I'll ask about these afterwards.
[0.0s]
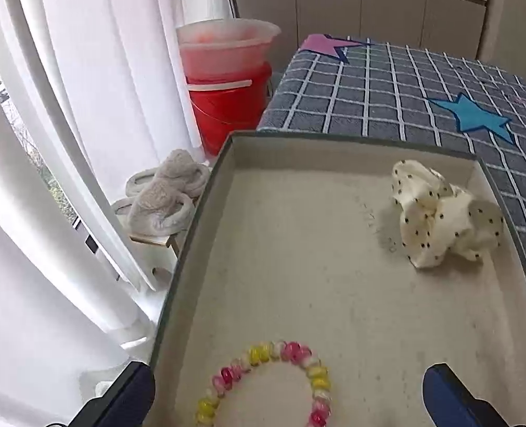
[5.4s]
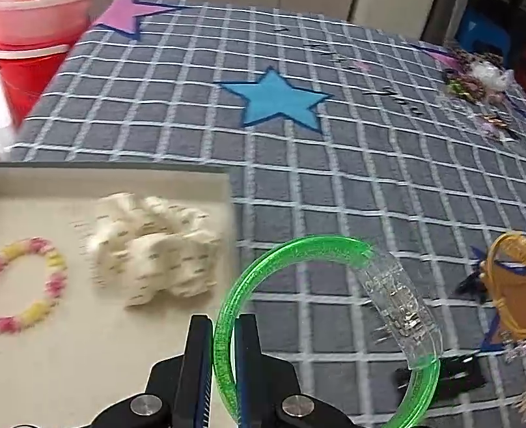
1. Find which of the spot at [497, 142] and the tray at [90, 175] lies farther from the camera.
The spot at [497, 142] sits farther back.
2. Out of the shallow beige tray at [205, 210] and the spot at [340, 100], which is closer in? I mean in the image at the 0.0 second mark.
Closer: the shallow beige tray at [205, 210]
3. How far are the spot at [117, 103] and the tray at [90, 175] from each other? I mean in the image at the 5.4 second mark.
Roughly 5.3 in.
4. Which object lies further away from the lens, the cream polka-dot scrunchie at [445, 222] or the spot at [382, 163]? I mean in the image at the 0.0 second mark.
The spot at [382, 163] is more distant.
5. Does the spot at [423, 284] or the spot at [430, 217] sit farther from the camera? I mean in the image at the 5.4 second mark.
The spot at [430, 217] is the more distant one.
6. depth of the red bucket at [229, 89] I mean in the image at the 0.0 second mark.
The depth is 39.9 in.
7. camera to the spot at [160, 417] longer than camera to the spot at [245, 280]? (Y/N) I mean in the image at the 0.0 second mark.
N
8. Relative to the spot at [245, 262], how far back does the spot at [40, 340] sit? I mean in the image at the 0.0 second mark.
Depth difference is 8.2 in.
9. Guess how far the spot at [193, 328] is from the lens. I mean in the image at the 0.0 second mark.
It's 6.9 in away.
